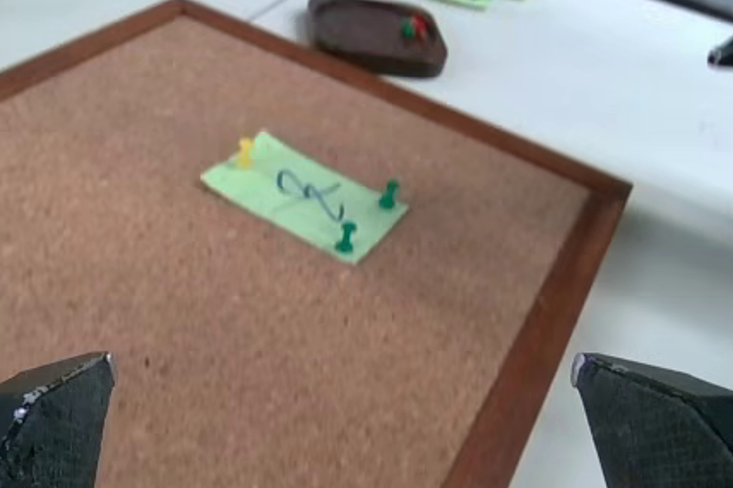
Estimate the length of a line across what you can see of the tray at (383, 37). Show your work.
Real span ≈ 9.2 cm
Endpoints: (306, 24), (446, 48)
Span in the image = √((446 − 306)² + (48 − 24)²) = 142 px
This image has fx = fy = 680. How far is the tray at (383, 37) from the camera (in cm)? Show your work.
Depth = focal length × real span / span in the image = 680 × 9.2 / 142 = 44.1 cm
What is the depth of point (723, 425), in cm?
7.3
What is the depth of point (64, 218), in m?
0.268
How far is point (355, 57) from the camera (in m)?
0.409
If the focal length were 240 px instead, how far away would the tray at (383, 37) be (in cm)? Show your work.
Depth = focal length × real span / span in the image = 240 × 9.2 / 142 = 15.5 cm
